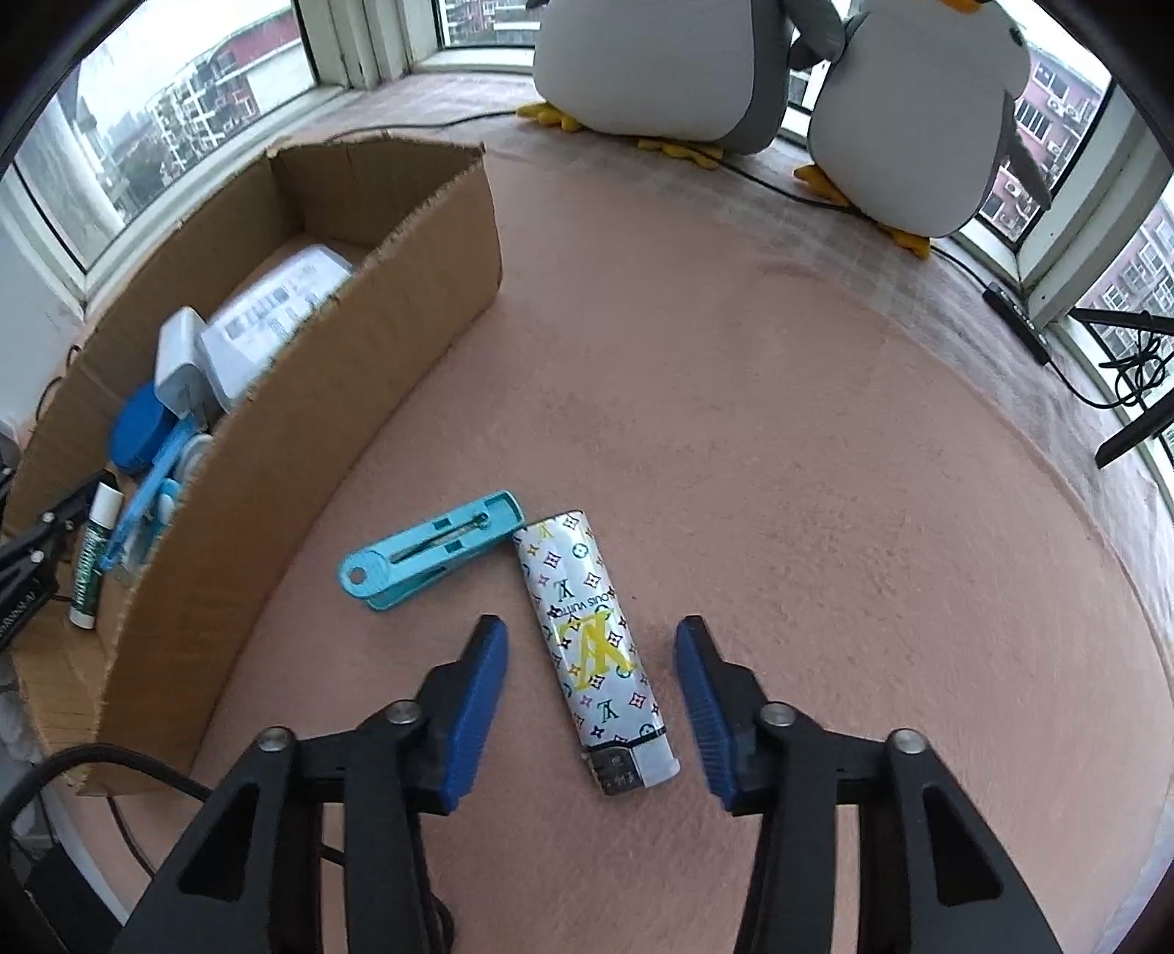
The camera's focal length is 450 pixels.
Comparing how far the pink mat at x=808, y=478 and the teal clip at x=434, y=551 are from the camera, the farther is the pink mat.
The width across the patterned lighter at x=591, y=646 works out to 2.3 cm.
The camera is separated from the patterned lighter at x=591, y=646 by 11.9 cm.
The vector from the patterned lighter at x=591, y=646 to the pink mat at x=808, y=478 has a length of 9.5 cm.
